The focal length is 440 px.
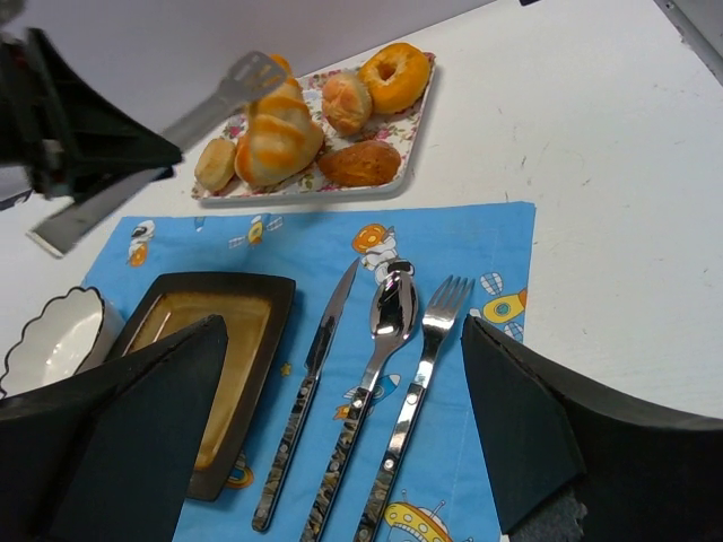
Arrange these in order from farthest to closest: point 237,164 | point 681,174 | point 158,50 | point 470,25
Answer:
point 158,50, point 470,25, point 237,164, point 681,174

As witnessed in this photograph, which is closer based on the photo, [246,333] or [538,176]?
[538,176]

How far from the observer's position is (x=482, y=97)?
0.47 meters

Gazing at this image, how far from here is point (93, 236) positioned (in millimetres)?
638

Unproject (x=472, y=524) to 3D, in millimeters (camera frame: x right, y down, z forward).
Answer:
(68, 152, 270)

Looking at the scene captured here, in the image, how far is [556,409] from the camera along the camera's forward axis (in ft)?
0.28

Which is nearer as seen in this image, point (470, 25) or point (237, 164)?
point (237, 164)

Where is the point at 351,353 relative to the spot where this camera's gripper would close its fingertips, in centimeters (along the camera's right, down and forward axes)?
(-0.2, 4.6, 21.7)

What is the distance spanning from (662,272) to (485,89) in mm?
275

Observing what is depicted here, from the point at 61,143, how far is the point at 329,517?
30.9 cm

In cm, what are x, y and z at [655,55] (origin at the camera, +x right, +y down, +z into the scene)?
(27.7, -20.9, 41.2)

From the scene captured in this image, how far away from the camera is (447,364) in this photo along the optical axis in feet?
1.08

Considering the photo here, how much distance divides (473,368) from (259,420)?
27.3 cm

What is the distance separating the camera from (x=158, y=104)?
2.244 feet

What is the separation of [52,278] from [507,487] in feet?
2.30

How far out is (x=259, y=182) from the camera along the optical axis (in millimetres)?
510

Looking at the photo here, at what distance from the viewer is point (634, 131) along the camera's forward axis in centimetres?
37.6

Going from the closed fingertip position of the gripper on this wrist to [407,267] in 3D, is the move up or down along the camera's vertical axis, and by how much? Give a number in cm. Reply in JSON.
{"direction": "up", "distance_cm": 2.6}

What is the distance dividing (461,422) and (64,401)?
27.1cm

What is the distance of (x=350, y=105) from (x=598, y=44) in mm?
261

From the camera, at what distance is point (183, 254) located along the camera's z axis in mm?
525

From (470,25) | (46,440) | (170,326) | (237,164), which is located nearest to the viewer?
(46,440)

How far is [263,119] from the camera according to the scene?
0.46 meters

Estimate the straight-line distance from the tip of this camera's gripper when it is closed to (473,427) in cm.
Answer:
19.1

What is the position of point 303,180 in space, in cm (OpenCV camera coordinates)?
(-6.8, -11.3, 51.1)

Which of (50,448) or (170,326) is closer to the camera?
(50,448)

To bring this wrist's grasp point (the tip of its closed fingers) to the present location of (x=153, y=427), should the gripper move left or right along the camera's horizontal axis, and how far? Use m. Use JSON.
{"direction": "left", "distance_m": 0.038}
